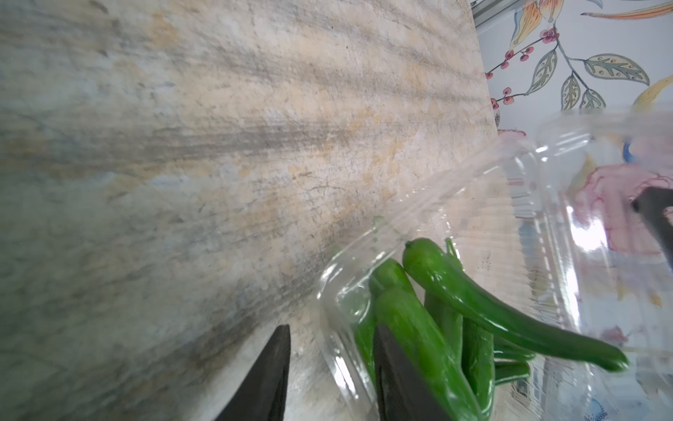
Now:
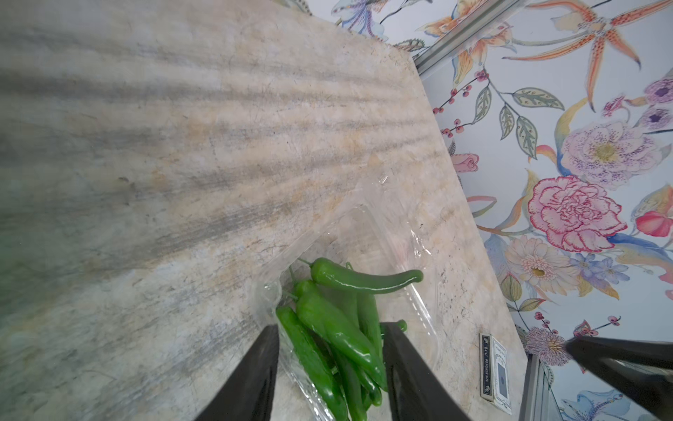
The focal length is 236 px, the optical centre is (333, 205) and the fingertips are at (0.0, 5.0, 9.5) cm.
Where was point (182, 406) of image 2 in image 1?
[188, 416]
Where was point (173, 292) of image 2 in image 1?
[180, 225]
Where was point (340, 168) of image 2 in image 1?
[402, 105]
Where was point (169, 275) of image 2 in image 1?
[175, 196]
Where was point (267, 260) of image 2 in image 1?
[318, 203]
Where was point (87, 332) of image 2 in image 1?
[8, 274]
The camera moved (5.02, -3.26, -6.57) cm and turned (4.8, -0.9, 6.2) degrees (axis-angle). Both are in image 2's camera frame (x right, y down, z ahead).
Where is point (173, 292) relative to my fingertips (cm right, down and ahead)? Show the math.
Match in image 1: (180, 225)
Lens distortion: small, but non-square pixels can throw off triangulation
Estimated depth ≈ 15.5 cm
Right of the camera ≈ -10.5 cm
Down from the camera ≈ 5.4 cm
From the fingertips = (right, down, depth) − fingertips = (-10.5, 5.4, 15.5) − (0.0, 5.0, 9.5) = (-10.5, 0.4, 6.0) cm
Between the fingers? no
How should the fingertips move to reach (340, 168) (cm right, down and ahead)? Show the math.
Match in image 1: (402, 105)
Lens distortion: small
Corrected for the turn = (402, 105) rotated by (-4.8, 0.9, -6.2) degrees = (394, 120)
Disparity in x = 394 − 340 = 54 px
Pixels from centre = 394 − 333 = 61 px
Depth = (focal length × move right − pixels from centre × move ahead) / disparity = (236 × 5.02 − 61 × (-6.57)) / 54 = (1184.72 − (-400.77)) / 54 = 1585.49 / 54 = 29.4 cm
Right of the camera ≈ 0.9 cm
Down from the camera ≈ -4.2 cm
From the fingertips = (right, down, depth) − fingertips = (0.9, -4.2, 29.4) − (0.0, 5.0, 9.5) = (0.9, -9.2, 19.9) cm
Between the fingers? no
